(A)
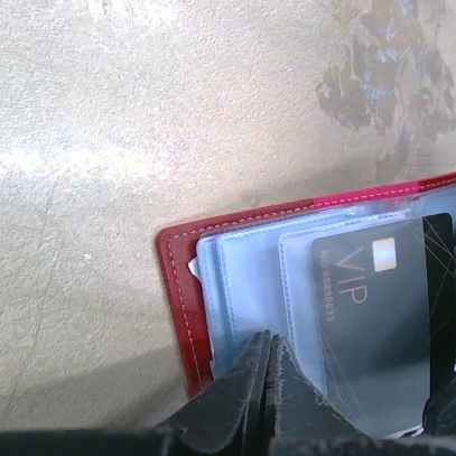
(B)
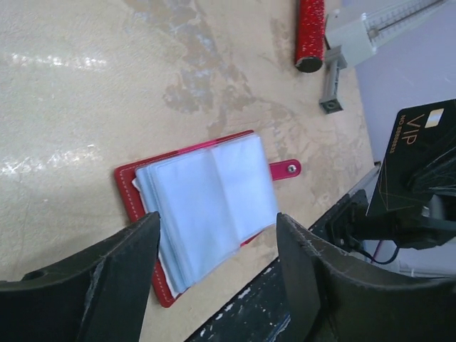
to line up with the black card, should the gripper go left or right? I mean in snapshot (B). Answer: Right
